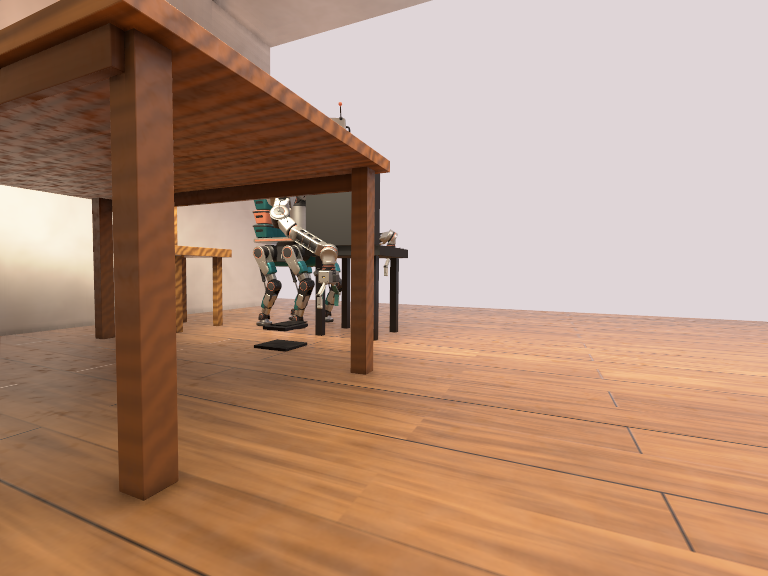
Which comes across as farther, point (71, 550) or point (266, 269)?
point (266, 269)

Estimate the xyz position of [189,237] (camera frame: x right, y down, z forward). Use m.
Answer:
(-1.521, -0.395, 2.897)

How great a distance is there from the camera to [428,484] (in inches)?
24.27

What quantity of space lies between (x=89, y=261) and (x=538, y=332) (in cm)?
274.9

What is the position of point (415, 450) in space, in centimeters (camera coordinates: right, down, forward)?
(6.2, 32.1, 73.3)

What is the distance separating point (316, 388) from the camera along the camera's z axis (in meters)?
1.112

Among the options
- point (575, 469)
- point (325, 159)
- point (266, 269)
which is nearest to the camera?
point (575, 469)

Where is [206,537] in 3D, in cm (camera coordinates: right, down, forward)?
(-23.5, 33.0, 49.0)

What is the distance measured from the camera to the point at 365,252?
1.242m

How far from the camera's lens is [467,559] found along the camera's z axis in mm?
457

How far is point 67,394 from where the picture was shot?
40.85 inches

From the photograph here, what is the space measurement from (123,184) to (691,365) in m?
1.866

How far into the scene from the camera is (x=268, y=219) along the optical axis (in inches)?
93.85

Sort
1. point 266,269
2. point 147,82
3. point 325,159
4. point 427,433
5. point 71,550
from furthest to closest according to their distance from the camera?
point 266,269 → point 325,159 → point 427,433 → point 147,82 → point 71,550

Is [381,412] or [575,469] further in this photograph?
[381,412]

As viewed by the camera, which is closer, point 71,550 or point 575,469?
point 71,550

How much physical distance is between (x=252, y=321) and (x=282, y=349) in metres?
1.034

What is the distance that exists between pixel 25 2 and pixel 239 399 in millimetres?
2539

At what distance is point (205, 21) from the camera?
2.977m

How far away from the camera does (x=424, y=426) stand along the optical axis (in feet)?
2.779

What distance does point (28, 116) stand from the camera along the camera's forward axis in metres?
0.850

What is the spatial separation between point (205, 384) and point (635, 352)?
1756mm

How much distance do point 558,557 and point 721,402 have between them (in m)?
0.911
